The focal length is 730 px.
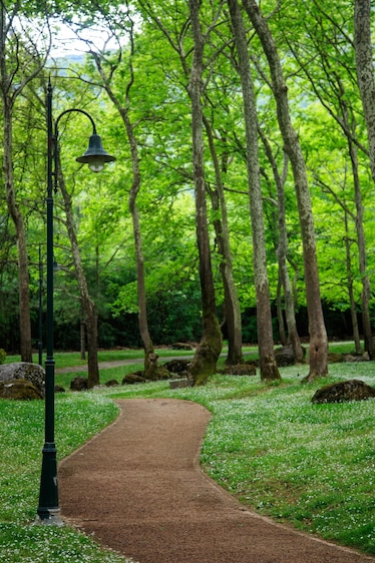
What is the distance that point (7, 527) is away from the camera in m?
9.68

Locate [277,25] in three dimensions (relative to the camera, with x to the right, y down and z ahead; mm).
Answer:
(3961, -11309, 32203)

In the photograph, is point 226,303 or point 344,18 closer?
point 344,18

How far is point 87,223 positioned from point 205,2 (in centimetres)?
1524

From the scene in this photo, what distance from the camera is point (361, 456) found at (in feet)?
42.6

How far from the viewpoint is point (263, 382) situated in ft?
86.9

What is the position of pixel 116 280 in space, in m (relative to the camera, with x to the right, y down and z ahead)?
(-5.99, -0.04, 61.71)

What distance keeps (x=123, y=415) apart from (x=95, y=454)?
6.78 m

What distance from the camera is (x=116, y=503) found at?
11846mm

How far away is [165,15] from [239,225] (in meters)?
14.5

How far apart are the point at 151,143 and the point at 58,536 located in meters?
31.3

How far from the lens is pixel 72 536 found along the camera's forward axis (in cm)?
956

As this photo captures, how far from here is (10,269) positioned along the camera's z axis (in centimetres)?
4738

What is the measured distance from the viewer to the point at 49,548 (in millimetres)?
8842

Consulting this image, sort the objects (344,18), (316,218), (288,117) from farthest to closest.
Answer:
(316,218) → (344,18) → (288,117)

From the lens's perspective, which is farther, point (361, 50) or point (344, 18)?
point (344, 18)

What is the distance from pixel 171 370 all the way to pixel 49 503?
30406mm

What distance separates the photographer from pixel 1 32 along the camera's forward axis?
29.9 m

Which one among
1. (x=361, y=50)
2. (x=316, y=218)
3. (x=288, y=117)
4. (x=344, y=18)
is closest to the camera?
(x=361, y=50)

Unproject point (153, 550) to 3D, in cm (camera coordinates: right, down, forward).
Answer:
(-43, 344, 930)

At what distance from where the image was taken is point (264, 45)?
2403 centimetres

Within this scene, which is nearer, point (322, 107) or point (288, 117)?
point (288, 117)

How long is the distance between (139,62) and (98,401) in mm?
18318
